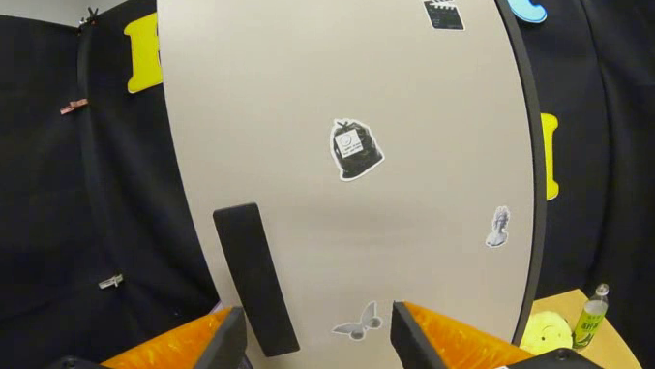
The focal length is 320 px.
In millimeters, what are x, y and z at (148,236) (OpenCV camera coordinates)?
(-516, 176, 804)

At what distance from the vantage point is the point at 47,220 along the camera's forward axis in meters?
0.603

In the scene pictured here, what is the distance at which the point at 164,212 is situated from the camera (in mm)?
796

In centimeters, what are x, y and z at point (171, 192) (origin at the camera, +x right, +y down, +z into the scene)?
(-42.7, 2.6, 79.9)

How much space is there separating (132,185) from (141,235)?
0.171 meters

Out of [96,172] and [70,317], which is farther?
[96,172]

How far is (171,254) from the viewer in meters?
0.809

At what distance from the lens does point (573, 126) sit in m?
0.708

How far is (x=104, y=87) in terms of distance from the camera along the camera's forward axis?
765 millimetres

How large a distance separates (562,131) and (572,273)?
0.540 metres

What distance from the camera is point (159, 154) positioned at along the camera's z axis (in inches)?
31.12

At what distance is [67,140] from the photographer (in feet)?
2.306

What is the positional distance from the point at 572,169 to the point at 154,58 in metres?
1.280

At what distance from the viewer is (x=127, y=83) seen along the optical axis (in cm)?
76.5

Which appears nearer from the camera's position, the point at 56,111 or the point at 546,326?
the point at 546,326

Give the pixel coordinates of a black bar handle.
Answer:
(257,279)

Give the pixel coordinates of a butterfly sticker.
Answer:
(360,324)

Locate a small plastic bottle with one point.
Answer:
[590,315]

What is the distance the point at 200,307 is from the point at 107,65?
0.910m
